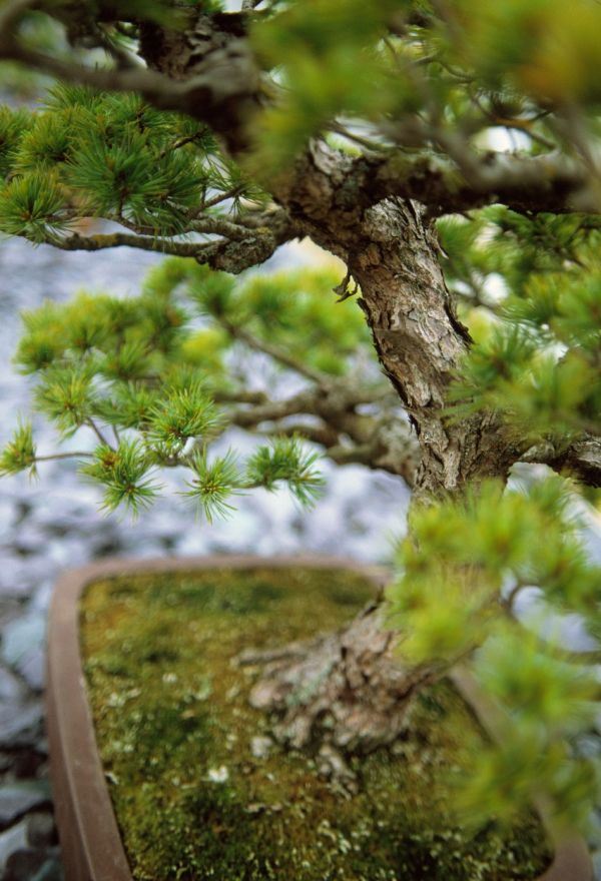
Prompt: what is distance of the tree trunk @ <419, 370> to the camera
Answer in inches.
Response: About 19.8 in.

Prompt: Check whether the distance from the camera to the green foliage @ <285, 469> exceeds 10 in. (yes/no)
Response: Yes.

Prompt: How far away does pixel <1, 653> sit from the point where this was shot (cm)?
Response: About 81.0 cm.

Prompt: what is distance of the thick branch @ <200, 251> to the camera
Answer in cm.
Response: About 52.2 cm.

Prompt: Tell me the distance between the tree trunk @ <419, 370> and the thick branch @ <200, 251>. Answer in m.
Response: About 0.153 m.

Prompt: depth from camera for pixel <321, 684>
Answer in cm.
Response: About 64.6 cm.

